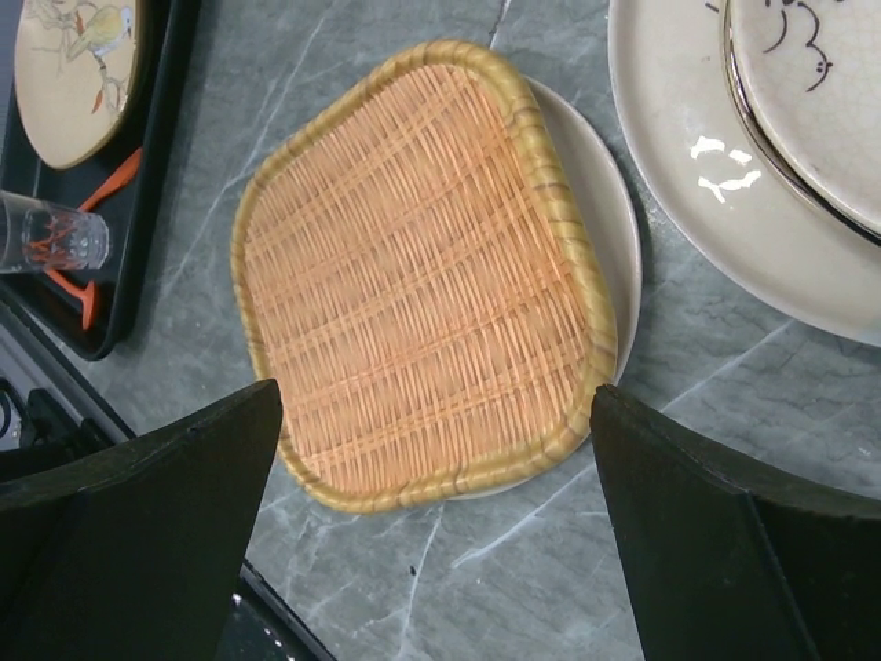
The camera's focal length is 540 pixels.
What displacement of the white plate at 781,248, in camera-frame left/right, up/down and forward/back, would make it coincide with the pale plate at 598,185? 3.7 cm left, 3.6 cm up and 6.6 cm forward
In the picture, would the woven tan-orange plate at 430,320 be moved right or left to get to the white plate at 781,248? right
To get the woven tan-orange plate at 430,320 onto the pale plate at 598,185, is the required image direction down or up? up
which direction in depth does the white plate at 781,248 travel to get to the woven tan-orange plate at 430,320: farther from the camera or closer to it? farther
